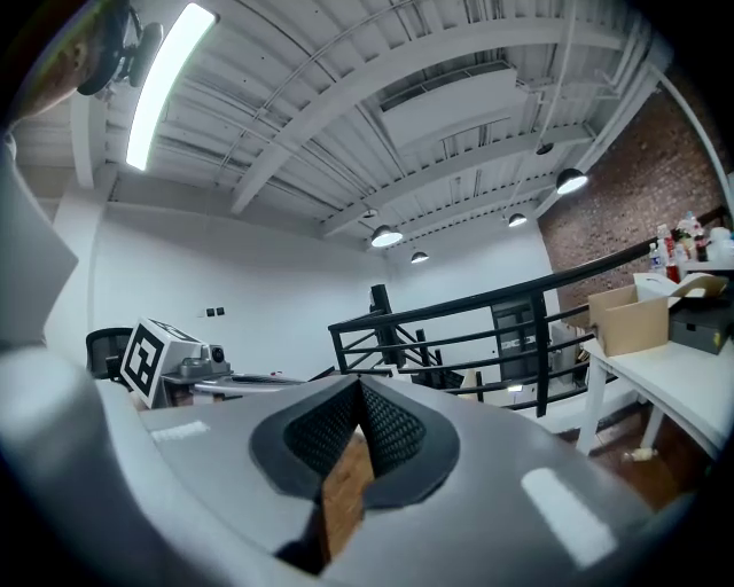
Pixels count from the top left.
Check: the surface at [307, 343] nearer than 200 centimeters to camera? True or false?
false

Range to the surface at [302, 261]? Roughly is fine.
307 centimeters

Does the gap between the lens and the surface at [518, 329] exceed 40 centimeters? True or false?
true

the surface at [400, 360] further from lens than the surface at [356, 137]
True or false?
true

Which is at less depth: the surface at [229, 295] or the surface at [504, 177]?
the surface at [229, 295]

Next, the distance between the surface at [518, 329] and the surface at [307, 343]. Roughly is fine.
282 centimeters

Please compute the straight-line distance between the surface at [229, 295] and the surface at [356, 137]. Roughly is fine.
255 centimeters

